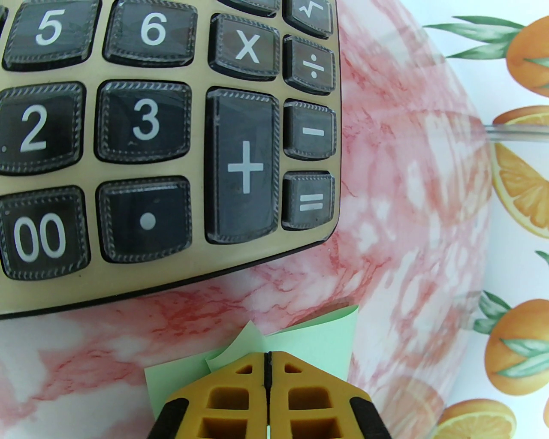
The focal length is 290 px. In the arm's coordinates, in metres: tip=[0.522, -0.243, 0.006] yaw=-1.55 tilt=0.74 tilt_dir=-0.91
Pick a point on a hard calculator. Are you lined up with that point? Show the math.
Hard calculator: at (172, 129)
Spot straight below the gripper: (251, 354)
Error right in the picture ~ -0.033 m
Error up in the picture ~ 0.066 m
Picture right, in the arm's axes = (cos(yaw), sin(yaw)) = (cos(-1.55), sin(-1.55)) = (0.021, -1.000)
Picture up, in the arm's axes = (-sin(yaw), cos(yaw)) = (1.000, 0.021)
Move = error right * picture right + error up * picture up = -0.033 * (0.021, -1.000) + 0.066 * (1.000, 0.021) = (0.065, 0.034) m
Goal = tip + move = (0.522, -0.243) + (0.065, 0.034) = (0.587, -0.209) m
Length of the move = sqrt(0.065**2 + 0.034**2) = 0.073 m
Lined up (within 0.02 m)? 0.073 >= 0.02, so no
